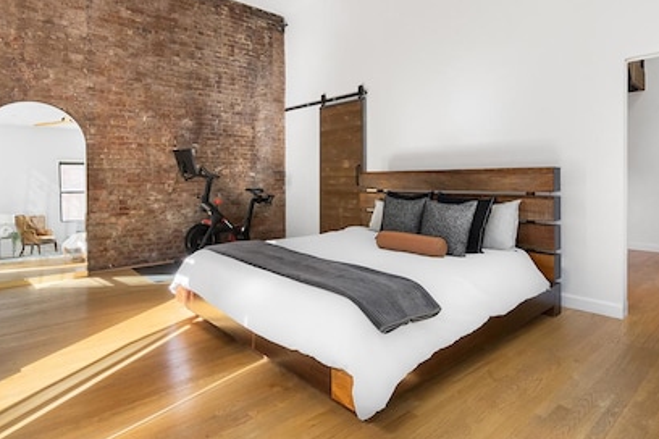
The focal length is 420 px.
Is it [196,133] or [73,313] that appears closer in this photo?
[73,313]

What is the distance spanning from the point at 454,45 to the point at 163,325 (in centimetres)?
372

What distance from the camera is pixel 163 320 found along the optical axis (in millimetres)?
3457

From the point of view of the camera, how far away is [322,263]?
286 cm

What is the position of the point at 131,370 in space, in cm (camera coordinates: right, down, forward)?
(-115, 86, 264)

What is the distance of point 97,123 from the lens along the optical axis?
4.99 metres

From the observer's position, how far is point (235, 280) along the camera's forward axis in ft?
9.16

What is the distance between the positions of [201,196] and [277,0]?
3006 millimetres

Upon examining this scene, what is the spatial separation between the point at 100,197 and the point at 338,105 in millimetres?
3127

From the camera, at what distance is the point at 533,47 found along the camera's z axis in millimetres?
3587

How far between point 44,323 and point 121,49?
3288 millimetres

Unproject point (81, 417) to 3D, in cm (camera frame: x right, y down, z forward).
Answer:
(-117, 92, 217)

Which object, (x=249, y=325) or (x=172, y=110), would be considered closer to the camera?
(x=249, y=325)

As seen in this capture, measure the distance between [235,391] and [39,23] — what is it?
4595mm

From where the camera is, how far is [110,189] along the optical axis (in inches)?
203

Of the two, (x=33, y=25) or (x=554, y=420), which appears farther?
(x=33, y=25)

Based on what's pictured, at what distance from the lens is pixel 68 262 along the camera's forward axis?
5.18m

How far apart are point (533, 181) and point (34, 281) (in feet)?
16.7

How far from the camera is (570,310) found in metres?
3.54

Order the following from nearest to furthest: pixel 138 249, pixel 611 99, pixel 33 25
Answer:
pixel 611 99 < pixel 33 25 < pixel 138 249

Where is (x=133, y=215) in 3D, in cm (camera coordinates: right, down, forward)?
(-241, -8, 535)

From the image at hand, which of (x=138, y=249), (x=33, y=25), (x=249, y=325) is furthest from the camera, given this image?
(x=138, y=249)

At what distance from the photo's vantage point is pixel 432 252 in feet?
10.2
